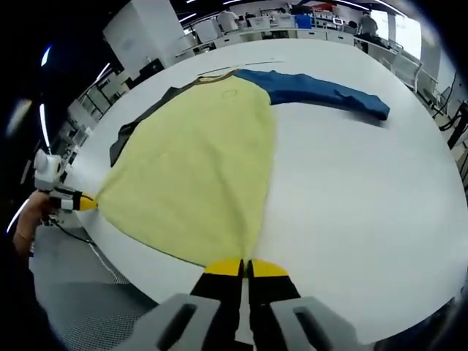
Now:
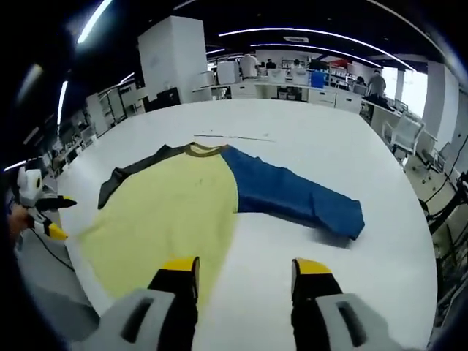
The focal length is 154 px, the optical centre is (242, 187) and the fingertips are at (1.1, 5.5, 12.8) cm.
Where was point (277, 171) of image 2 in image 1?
[295, 76]
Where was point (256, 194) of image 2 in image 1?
[285, 88]
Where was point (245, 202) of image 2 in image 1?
[277, 94]
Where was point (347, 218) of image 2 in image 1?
[373, 102]
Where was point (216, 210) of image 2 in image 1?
[250, 109]
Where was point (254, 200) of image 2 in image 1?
[285, 92]
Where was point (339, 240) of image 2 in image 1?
[371, 121]
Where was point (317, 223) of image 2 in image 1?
[349, 105]
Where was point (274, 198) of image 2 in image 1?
[303, 90]
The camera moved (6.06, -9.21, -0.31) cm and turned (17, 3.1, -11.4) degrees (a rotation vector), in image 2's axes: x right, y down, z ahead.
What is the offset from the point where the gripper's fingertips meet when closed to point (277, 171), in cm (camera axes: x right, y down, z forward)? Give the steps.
Match in image 1: (295, 76)
Lens distortion: too large to triangulate
Estimated depth ≈ 31.1 cm
Right of the camera = (x - centre x) · depth / focal length = (277 - 242) · 31.1 / 154 = 7.1 cm
Down from the camera = (y - centre y) · depth / focal length = (171 - 187) · 31.1 / 154 = -3.2 cm
From the fingertips = (right, down, depth) - fingertips = (7.1, -3.2, 31.1) - (1.1, 5.5, 12.8) = (6.0, -8.7, 18.3) cm
Would the fingertips close on that exact spot? no
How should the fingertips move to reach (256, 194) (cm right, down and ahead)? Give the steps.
Match in image 1: (285, 88)
Lens distortion: too large to triangulate
Estimated depth ≈ 26.0 cm
Right of the camera = (x - centre x) · depth / focal length = (256 - 242) · 26.0 / 154 = 2.4 cm
Down from the camera = (y - centre y) · depth / focal length = (194 - 187) · 26.0 / 154 = 1.2 cm
From the fingertips = (right, down, depth) - fingertips = (2.4, 1.2, 26.0) - (1.1, 5.5, 12.8) = (1.3, -4.3, 13.2) cm
Would the fingertips close on that exact spot? no
